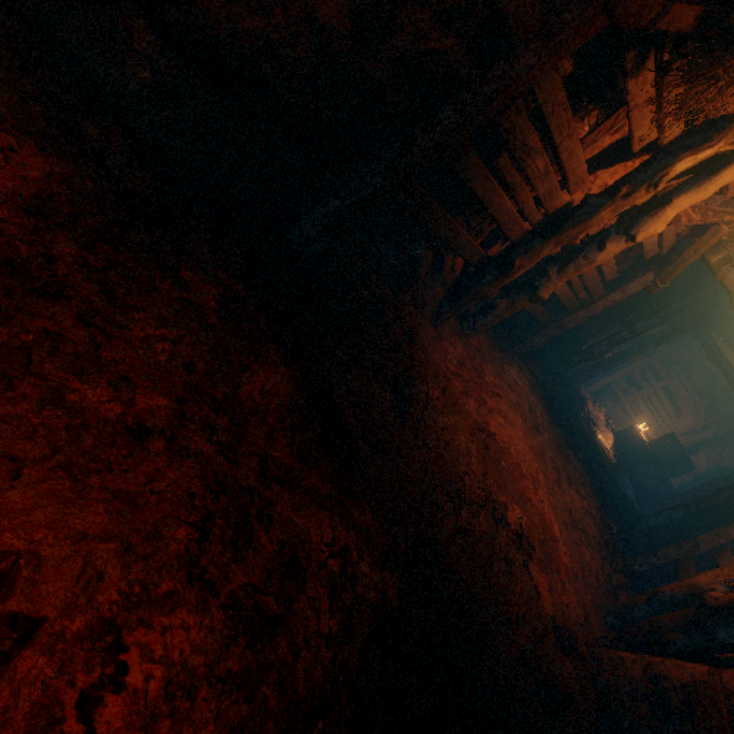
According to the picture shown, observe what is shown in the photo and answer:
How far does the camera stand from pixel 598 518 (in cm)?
766

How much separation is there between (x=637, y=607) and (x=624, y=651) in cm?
112

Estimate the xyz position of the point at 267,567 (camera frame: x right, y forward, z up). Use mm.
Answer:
(-385, 1941, -798)

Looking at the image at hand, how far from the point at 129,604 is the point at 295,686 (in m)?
0.68

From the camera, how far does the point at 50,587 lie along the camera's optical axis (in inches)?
55.1

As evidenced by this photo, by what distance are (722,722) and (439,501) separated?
7.82ft

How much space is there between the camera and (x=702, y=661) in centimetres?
397

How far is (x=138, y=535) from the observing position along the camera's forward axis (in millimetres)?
1623

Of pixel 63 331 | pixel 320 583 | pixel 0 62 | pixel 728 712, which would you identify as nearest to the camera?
pixel 63 331

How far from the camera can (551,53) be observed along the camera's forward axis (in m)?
2.94

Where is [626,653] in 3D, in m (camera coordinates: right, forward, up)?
(2.43, 4.27, -2.67)

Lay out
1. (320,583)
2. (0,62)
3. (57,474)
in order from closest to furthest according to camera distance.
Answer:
(57,474) → (320,583) → (0,62)

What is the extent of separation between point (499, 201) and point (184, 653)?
440 cm

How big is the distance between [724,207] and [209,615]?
293 inches

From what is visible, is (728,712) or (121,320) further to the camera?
(728,712)

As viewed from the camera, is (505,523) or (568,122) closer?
(568,122)

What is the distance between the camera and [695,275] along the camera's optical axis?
1049 centimetres

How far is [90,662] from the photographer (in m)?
1.36

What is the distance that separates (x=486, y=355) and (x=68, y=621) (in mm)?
6587

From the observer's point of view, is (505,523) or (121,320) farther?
(505,523)

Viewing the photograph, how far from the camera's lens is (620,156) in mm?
4966

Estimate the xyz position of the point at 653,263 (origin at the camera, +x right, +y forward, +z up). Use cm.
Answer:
(569, 878, 205)

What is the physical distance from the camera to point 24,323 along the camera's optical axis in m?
1.77
